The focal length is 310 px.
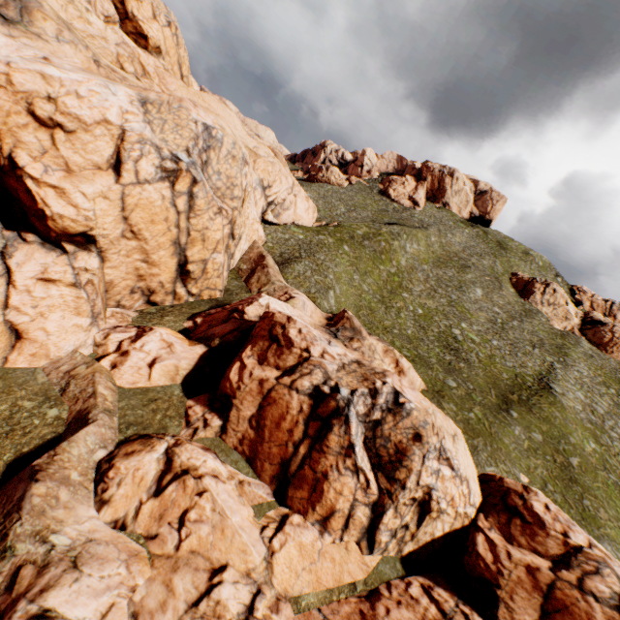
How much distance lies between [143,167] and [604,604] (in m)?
32.9

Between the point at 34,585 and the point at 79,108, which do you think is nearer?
the point at 34,585

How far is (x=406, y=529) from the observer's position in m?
16.2

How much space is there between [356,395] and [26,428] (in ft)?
54.0

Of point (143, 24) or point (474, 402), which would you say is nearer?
point (474, 402)

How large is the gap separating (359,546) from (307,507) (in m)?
3.22

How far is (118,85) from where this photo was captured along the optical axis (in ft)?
69.1

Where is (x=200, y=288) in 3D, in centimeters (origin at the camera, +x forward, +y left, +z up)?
(2850, 1011, 200)

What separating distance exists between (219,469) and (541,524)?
17.4 m

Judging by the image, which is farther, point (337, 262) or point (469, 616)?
point (337, 262)

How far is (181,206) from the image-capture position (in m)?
23.2

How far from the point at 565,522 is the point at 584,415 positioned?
26331 mm

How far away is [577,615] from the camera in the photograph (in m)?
13.1

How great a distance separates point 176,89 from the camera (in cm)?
3538

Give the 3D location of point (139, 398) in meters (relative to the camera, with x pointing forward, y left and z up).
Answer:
(18.41, 10.15, -5.26)

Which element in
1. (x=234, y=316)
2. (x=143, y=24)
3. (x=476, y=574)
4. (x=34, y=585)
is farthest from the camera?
(x=143, y=24)

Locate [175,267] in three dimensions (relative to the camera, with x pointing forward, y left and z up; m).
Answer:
(25.48, 11.03, 3.46)

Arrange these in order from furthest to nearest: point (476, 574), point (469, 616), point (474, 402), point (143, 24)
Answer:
point (143, 24)
point (474, 402)
point (476, 574)
point (469, 616)

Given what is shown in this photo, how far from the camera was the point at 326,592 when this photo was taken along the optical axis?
44.9 feet

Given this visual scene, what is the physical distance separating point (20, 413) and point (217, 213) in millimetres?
18150

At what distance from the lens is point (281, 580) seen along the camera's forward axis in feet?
43.1

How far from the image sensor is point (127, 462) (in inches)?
551

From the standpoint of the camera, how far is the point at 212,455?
16.3 m
